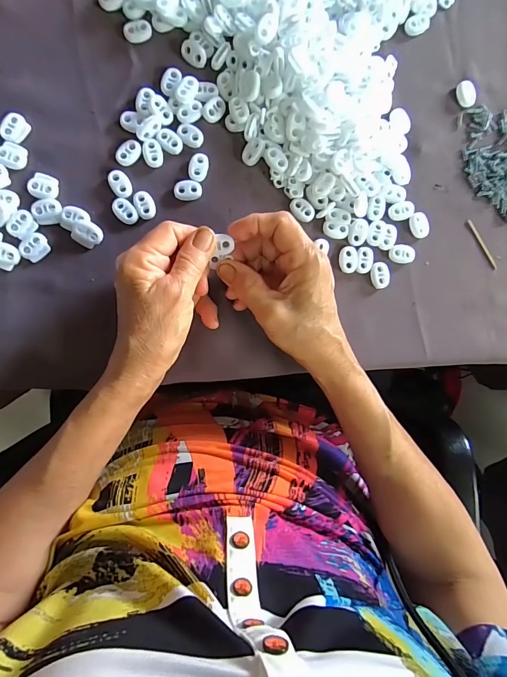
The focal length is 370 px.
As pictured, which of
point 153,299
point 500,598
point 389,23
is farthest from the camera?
point 389,23

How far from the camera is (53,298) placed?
295mm

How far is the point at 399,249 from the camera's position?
0.32 metres

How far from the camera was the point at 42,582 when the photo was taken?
10.10 inches

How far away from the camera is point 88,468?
260 millimetres

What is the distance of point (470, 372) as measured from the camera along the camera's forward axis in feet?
2.71

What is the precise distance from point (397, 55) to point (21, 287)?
1.242 feet

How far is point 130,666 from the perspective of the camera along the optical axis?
15.4 centimetres

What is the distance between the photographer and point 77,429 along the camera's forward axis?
0.24m

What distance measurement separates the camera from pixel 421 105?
0.33 m

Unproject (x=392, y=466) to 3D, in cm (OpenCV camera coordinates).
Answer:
(10.6, 9.8, 28.4)

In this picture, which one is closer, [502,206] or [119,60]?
[119,60]

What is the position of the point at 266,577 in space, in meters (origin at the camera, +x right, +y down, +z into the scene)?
(0.008, 0.141, 0.219)

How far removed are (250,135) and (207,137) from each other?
0.04 m

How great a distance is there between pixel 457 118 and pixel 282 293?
0.25 metres

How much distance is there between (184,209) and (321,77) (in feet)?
0.49

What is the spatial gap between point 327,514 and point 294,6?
1.302ft

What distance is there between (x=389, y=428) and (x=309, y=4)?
1.157 ft

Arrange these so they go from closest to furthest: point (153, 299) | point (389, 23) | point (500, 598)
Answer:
point (153, 299)
point (500, 598)
point (389, 23)

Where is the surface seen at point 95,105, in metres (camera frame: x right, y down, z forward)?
(-0.128, -0.190, 0.302)

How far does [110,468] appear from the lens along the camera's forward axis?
300mm

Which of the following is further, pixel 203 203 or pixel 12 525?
pixel 203 203

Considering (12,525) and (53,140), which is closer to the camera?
(12,525)
